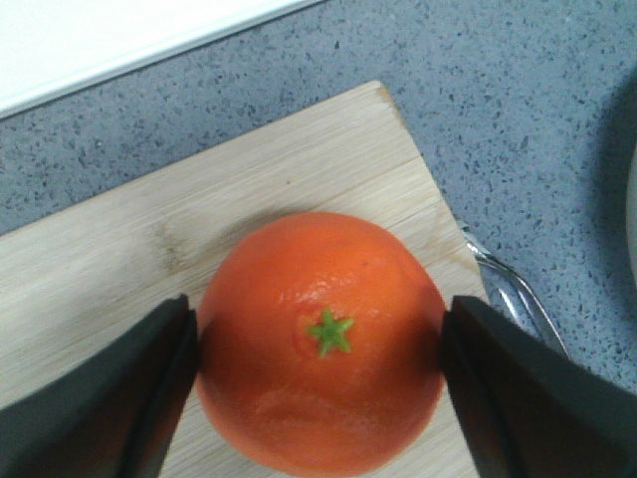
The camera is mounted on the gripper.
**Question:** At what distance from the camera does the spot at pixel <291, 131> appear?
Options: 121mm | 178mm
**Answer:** 178mm

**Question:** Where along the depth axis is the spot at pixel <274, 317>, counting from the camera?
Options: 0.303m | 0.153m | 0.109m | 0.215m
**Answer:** 0.109m

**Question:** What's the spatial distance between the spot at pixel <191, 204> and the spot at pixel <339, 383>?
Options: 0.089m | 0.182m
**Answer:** 0.089m

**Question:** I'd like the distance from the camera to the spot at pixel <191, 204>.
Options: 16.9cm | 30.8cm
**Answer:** 16.9cm

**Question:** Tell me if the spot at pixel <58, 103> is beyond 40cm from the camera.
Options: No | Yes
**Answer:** No

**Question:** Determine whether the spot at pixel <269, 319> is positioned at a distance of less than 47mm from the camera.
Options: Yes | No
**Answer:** No

